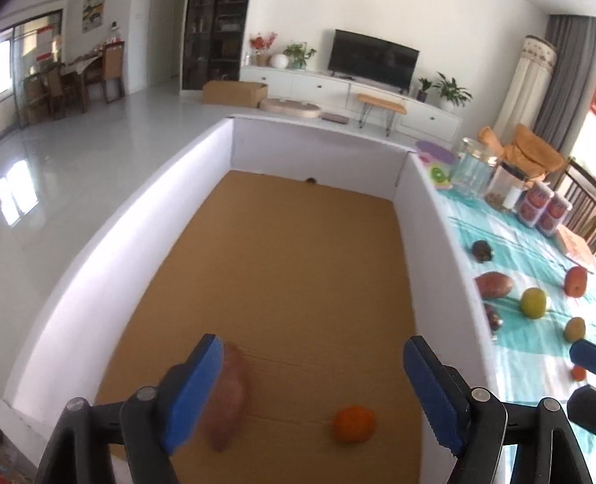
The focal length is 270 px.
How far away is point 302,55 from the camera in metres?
2.33

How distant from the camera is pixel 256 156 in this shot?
1.396 feet

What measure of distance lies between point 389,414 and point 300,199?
0.999 feet

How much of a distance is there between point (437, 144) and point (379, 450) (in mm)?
2914

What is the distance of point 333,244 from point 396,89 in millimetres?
2723

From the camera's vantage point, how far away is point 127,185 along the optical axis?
1373 mm

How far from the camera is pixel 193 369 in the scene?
7.8cm

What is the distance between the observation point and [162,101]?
2613 millimetres

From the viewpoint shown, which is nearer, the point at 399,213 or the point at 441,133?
the point at 399,213

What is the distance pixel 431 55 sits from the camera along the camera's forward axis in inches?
79.44

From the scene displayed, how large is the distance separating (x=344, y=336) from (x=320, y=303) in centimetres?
4.2

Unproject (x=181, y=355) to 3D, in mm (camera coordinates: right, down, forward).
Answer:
(-101, 94, 203)

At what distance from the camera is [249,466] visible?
14.5 cm

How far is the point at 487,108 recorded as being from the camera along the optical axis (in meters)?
2.13

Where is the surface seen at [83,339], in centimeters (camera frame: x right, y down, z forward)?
(-16.4, 6.9, 15.0)

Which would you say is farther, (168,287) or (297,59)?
(297,59)

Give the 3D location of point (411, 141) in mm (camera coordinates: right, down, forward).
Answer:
(1085, -1003, 2378)

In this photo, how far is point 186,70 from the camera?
99.45 inches

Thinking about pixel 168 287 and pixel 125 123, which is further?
pixel 125 123

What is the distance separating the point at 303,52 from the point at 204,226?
276.3 cm

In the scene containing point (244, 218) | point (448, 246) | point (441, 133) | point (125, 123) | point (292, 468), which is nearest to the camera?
point (292, 468)

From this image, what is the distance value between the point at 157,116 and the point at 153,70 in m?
1.64

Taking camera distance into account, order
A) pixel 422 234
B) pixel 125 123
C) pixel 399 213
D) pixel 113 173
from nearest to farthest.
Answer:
pixel 422 234
pixel 399 213
pixel 113 173
pixel 125 123
